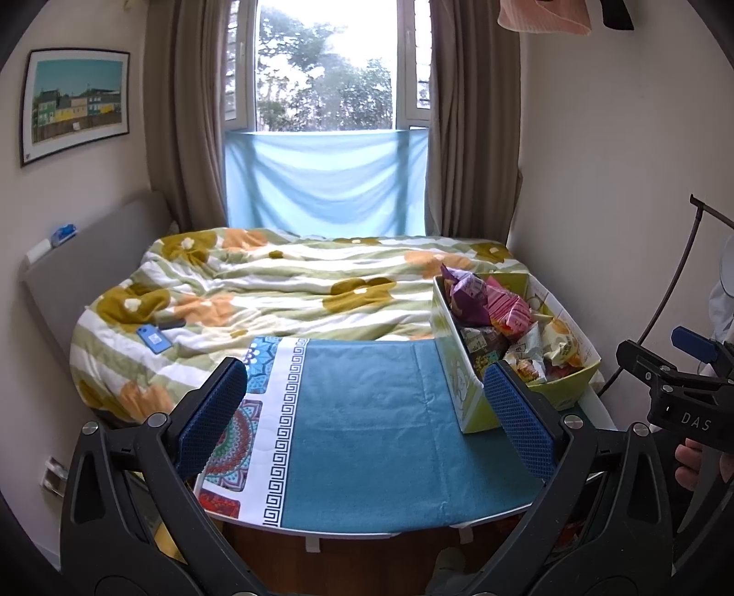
**Question:** Compute the depth of the flowered quilt seen at (284,284) in camera coordinates.
**Answer:** 1.053 m

**Question:** What's the range from the camera to the blue phone seen at (153,339)?
**Answer:** 0.726 m

**Question:** Pick the farther one: the surface at (543,321) or the surface at (197,196).
**Answer:** the surface at (197,196)

**Question:** Looking at this photo, what's the depth of the surface at (448,150)?
**Answer:** 1.313 m

**Question:** What's the straight distance from the flowered quilt seen at (284,284) over to the blue phone seen at (153,339)?
**Answer:** 0.540 m

**Question:** How far is the surface at (423,449) from where the picture was taken?
**Answer:** 0.359 m

**Question:** What's the front-to-back distance from the surface at (583,409) to the surface at (292,100), relative to the camera?
**Answer:** 0.963 m

**Question:** How far is the surface at (470,437) from where the picture was taken?
**Answer:** 0.369 m

